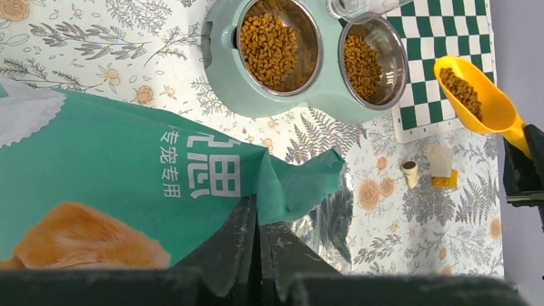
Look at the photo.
Actual length of the yellow scoop, please. No need to be exact.

16 cm

Not the pixel distance, the real one: how far is the yellow scoop at (503, 123) from the mint-green feeder at (318, 76)? No need to be exact.

23 cm

Camera-to-mint-green feeder range? No need to be exact.

48 cm

